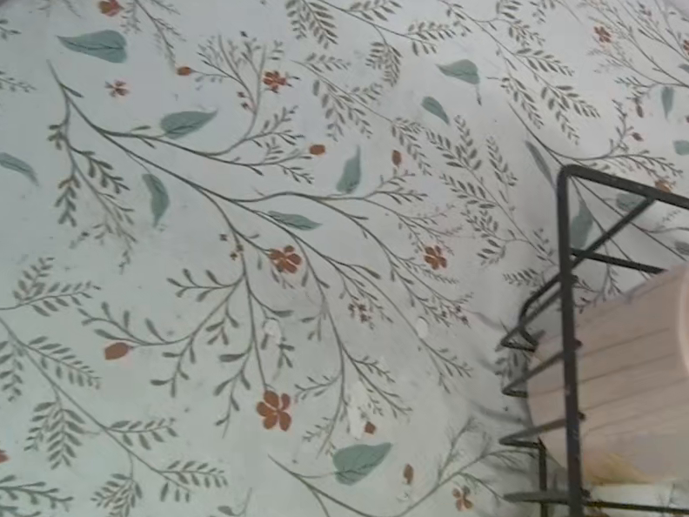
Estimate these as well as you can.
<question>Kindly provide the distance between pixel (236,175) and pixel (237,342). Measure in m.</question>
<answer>0.088 meters.</answer>
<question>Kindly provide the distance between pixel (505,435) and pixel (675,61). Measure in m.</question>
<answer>0.357 meters.</answer>
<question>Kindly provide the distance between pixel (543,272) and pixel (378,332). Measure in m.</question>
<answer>0.120 meters.</answer>
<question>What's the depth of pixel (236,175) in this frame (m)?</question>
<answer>0.331 meters.</answer>
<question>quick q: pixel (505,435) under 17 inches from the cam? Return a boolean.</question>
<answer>True</answer>
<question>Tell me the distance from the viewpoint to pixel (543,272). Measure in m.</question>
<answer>0.366 meters.</answer>
